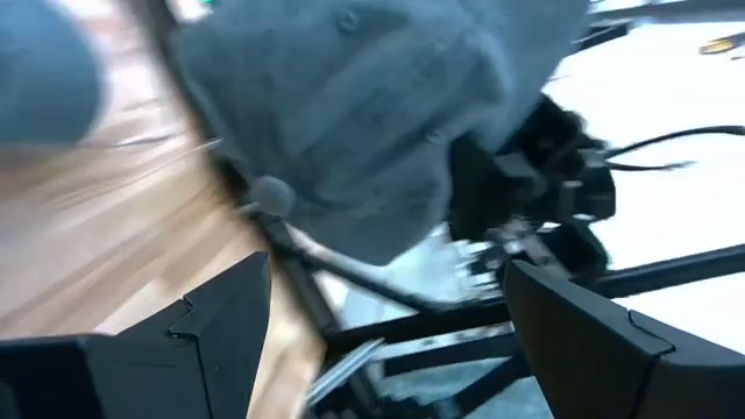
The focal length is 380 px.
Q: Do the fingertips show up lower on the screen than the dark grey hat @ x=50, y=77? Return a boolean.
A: True
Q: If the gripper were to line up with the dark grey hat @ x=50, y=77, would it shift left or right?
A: left
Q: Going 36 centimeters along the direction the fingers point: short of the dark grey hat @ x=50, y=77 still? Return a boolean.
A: False
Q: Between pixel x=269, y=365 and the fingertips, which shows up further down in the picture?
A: Pixel x=269, y=365
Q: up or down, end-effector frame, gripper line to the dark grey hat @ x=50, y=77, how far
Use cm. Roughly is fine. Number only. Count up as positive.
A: 6
